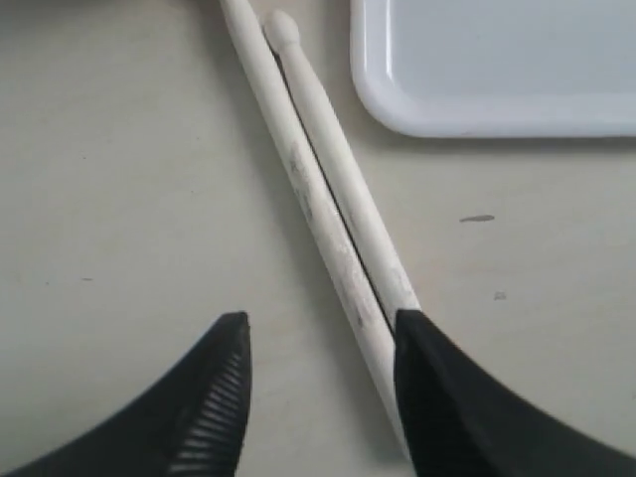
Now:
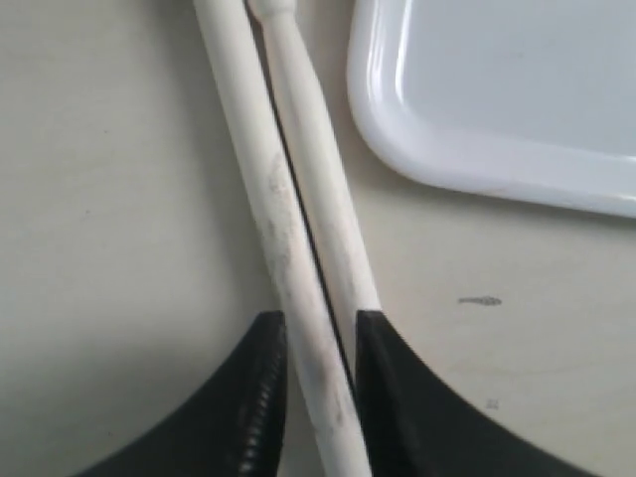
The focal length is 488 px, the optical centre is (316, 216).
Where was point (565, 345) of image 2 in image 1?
[552, 244]
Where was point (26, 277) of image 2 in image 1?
[158, 240]
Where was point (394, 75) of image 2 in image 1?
[384, 65]
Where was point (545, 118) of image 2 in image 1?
[505, 77]
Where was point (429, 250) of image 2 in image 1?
[431, 186]
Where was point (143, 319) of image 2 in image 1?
[235, 259]
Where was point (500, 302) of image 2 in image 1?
[493, 217]
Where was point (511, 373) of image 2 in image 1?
[510, 270]
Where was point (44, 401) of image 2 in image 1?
[178, 322]
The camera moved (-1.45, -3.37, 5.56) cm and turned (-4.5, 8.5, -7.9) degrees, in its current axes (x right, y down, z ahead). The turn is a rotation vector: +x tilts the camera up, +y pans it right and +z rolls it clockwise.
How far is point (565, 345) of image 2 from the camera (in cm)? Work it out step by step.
Match in image 1: (552, 244)
Lens distortion: small
Corrected for the turn = (552, 244) rotated by (4.5, -8.5, 7.9) degrees = (465, 231)
Parallax in y = 231 − 345 = -114 px
Pixels from centre = 231 − 216 = 15 px
Depth = (focal length × move down − pixels from centre × move ahead) / parallax = (488 × (-3.37) − 15 × 5.56) / (-114) = (-1644.56 − 83.4) / (-114) = -1727.96 / (-114) = 15.2 cm
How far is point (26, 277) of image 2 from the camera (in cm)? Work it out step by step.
Match in image 1: (158, 240)
Lens distortion: small
Corrected for the turn = (158, 240) rotated by (4.5, -8.5, 7.9) degrees = (74, 173)
Parallax in y = 173 − 277 = -104 px
Pixels from centre = 173 − 216 = -43 px
Depth = (focal length × move down − pixels from centre × move ahead) / parallax = (488 × (-3.37) − (-43) × 5.56) / (-104) = (-1644.56 − (-239.08)) / (-104) = -1405.48 / (-104) = 13.5 cm
